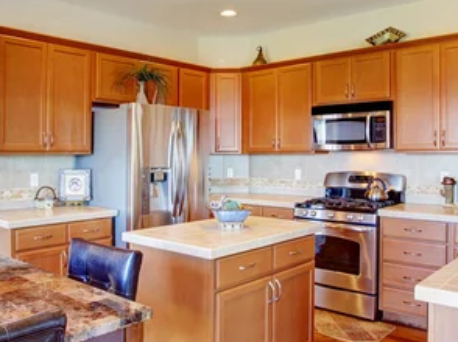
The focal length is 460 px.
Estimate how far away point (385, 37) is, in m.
4.121
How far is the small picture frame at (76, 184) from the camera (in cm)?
403.1
